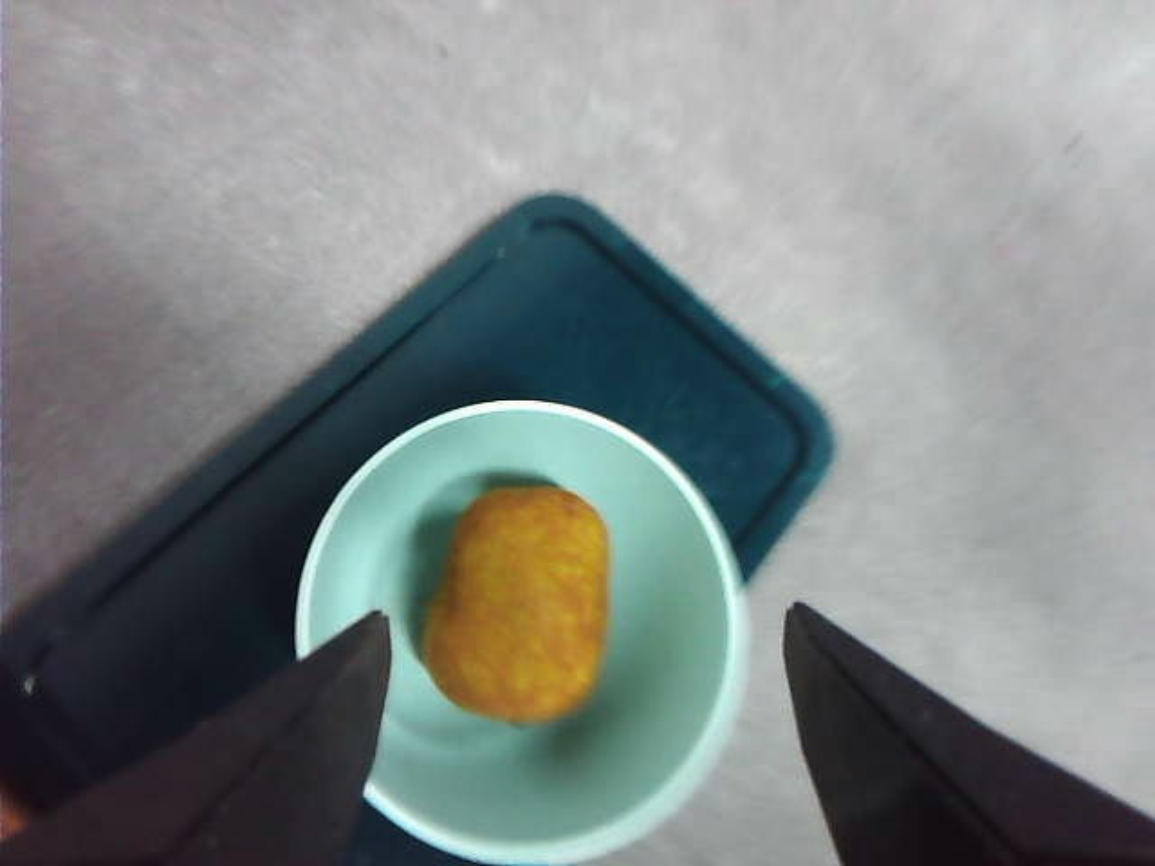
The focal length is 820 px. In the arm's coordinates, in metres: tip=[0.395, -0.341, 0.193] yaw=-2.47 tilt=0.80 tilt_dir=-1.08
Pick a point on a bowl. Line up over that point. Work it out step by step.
Bowl: at (567, 789)
Spot straight below the gripper: (518, 713)
Offset right in the image ~ 0.015 m
Offset up in the image ~ -0.020 m
Image right, in the arm's axes = (cos(yaw), sin(yaw)) = (cos(-2.47), sin(-2.47)) = (-0.783, -0.622)
Image up, in the arm's axes = (-sin(yaw), cos(yaw)) = (0.622, -0.783)
Move = offset right * image right + offset up * image up = 0.015 * (-0.783, -0.622) + (-0.020) * (0.622, -0.783) = (-0.024, 0.006) m
Target = tip + move = (0.395, -0.341) + (-0.024, 0.006) = (0.371, -0.335) m
Distance to move = sqrt((-0.024)**2 + 0.006**2) = 0.025 m
Lined up before moving (within 0.02 m)? 0.025 >= 0.02, so no
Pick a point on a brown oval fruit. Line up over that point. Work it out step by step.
Brown oval fruit: at (515, 623)
Spot straight below the gripper: (518, 713)
Offset right in the image ~ -0.003 m
Offset up in the image ~ 0.024 m
Image right, in the arm's axes = (cos(yaw), sin(yaw)) = (cos(-2.47), sin(-2.47)) = (-0.783, -0.622)
Image up, in the arm's axes = (-sin(yaw), cos(yaw)) = (0.622, -0.783)
Move = offset right * image right + offset up * image up = -0.003 * (-0.783, -0.622) + 0.024 * (0.622, -0.783) = (0.017, -0.017) m
Target = tip + move = (0.395, -0.341) + (0.017, -0.017) = (0.412, -0.358) m
Distance to move = sqrt(0.017**2 + (-0.017)**2) = 0.024 m
Lined up before moving (within 0.02 m)? 0.024 >= 0.02, so no
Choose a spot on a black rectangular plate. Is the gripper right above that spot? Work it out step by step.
Black rectangular plate: at (551, 307)
Spot straight below the gripper: (518, 713)
Offset right in the image ~ 0.011 m
Offset up in the image ~ 0.155 m
Image right, in the arm's axes = (cos(yaw), sin(yaw)) = (cos(-2.47), sin(-2.47)) = (-0.783, -0.622)
Image up, in the arm's axes = (-sin(yaw), cos(yaw)) = (0.622, -0.783)
Move = offset right * image right + offset up * image up = 0.011 * (-0.783, -0.622) + 0.155 * (0.622, -0.783) = (0.088, -0.128) m
Target = tip + move = (0.395, -0.341) + (0.088, -0.128) = (0.483, -0.469) m
Distance to move = sqrt(0.088**2 + (-0.128)**2) = 0.155 m
Lined up (within 0.02 m)? 0.155 >= 0.02, so no
